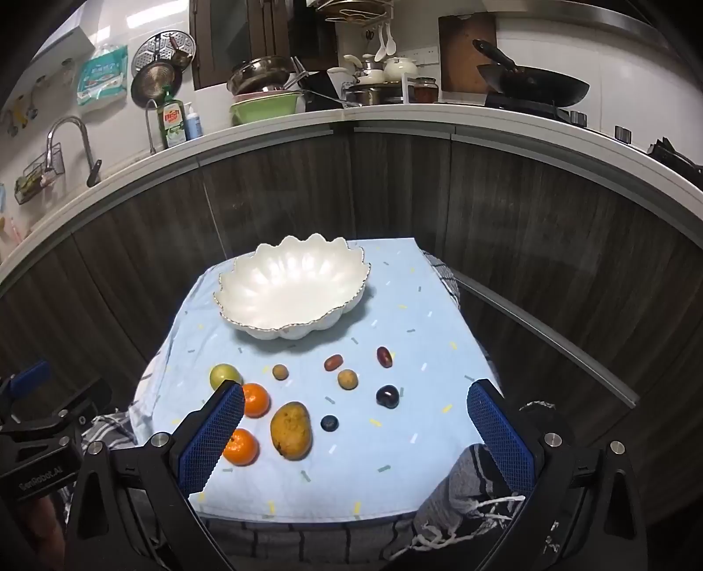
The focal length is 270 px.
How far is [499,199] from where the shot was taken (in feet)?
1.445

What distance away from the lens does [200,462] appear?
0.065 meters

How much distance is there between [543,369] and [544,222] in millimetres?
331

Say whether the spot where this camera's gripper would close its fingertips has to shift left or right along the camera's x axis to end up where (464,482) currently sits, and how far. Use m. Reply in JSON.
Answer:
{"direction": "right", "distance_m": 0.098}

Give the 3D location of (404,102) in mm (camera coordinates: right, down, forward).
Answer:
(197, -819, 875)

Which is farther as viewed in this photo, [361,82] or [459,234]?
[361,82]

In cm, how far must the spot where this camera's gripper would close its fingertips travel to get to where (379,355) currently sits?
25.9

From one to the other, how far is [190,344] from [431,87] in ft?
3.862

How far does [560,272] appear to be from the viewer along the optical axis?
38.9 centimetres

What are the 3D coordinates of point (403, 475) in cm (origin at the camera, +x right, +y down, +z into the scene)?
(5.2, 19.1, 25.2)

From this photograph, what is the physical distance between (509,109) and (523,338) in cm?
56.2

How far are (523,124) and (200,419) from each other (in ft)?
1.678

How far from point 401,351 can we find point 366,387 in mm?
80

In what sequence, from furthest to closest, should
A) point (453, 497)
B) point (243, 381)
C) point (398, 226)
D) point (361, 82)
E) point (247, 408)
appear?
point (361, 82) > point (398, 226) > point (243, 381) > point (247, 408) > point (453, 497)

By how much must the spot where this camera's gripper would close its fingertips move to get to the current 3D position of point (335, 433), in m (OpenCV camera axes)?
(-0.026, 0.123, 0.174)

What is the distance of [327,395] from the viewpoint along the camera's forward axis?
13.74 inches

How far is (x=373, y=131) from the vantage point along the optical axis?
2.050ft

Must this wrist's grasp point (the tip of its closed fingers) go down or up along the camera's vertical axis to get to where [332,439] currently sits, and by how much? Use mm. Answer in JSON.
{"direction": "down", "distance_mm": 128}

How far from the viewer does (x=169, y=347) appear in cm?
41.6

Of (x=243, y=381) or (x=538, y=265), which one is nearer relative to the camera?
(x=243, y=381)

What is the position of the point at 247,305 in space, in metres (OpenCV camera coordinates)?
(-0.208, 0.004, 0.492)

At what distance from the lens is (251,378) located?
376 millimetres

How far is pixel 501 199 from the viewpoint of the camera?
17.10 inches

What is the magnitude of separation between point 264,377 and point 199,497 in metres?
0.205

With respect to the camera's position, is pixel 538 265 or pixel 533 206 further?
pixel 538 265

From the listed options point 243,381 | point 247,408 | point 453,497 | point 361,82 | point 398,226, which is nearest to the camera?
point 453,497

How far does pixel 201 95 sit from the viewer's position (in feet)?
2.407
